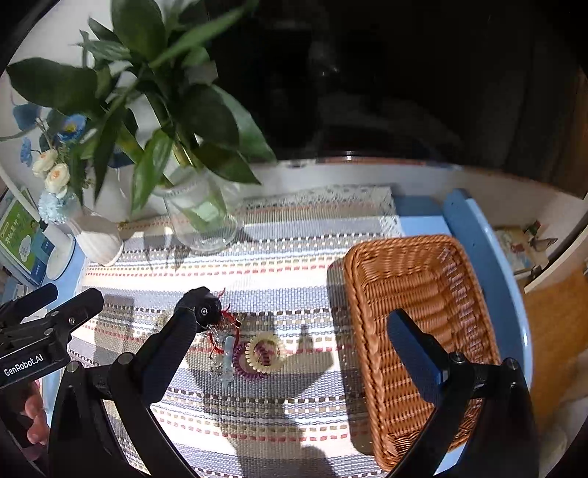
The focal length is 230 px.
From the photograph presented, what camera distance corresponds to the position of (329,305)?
1.025 ft

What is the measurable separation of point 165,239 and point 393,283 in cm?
42.4

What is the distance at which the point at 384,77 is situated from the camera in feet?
0.49

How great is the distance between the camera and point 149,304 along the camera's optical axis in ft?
1.08

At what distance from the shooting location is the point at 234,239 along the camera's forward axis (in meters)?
0.39

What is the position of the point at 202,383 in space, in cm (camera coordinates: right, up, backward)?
(-12.8, -19.6, -25.6)

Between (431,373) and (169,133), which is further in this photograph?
(169,133)

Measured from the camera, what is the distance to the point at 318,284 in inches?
13.06

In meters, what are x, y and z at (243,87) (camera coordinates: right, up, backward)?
(-0.045, 0.140, -0.163)

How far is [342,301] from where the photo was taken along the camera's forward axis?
314 mm

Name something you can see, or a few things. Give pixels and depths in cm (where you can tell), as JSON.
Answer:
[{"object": "watch", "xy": [204, 307], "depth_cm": 27.7}, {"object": "cream coil tie", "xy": [265, 353]}, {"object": "wicker basket", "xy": [415, 316]}]

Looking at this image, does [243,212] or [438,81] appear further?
[243,212]

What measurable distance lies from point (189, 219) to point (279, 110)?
22.4 cm

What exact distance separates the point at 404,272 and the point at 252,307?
0.23 meters

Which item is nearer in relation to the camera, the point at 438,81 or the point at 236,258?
the point at 438,81

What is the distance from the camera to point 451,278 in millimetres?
278

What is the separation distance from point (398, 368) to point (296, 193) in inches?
13.41

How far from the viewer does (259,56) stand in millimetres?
140
